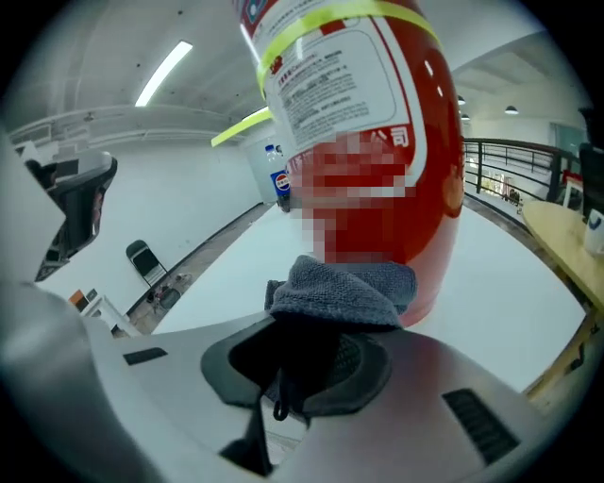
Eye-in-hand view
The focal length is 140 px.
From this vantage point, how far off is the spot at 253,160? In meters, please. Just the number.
4.9

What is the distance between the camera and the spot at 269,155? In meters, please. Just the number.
0.4

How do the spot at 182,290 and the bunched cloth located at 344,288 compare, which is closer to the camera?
bunched cloth located at 344,288

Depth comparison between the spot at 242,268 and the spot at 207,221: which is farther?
spot at 207,221

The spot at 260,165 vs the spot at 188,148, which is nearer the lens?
spot at 188,148

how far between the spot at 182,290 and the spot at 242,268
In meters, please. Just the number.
2.4

